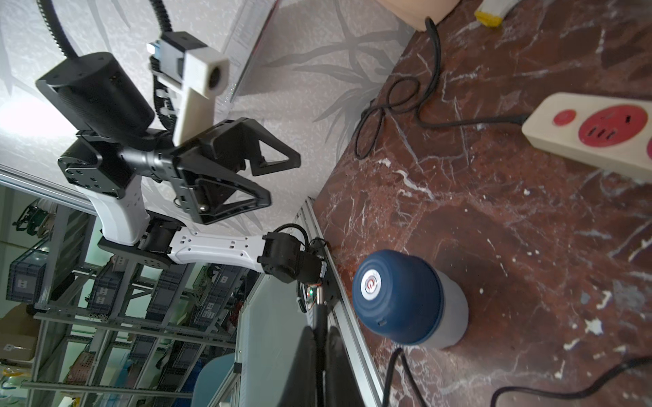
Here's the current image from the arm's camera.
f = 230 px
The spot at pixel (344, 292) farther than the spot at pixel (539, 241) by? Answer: 22.8 cm
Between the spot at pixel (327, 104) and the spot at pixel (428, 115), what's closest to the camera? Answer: the spot at pixel (428, 115)
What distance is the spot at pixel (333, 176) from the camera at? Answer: 70.1 cm
